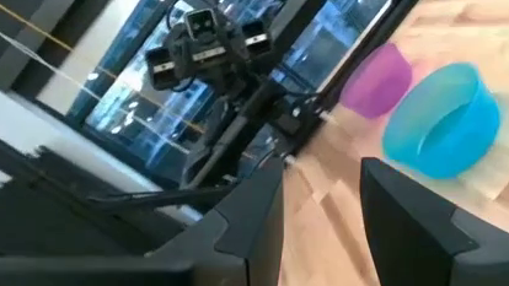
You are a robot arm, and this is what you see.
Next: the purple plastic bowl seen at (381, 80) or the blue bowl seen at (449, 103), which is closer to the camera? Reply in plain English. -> Of the purple plastic bowl seen at (381, 80) and the blue bowl seen at (449, 103), the shallower in depth is the blue bowl.
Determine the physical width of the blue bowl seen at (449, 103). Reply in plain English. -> The blue bowl seen at (449, 103) is roughly 11.3 cm across.
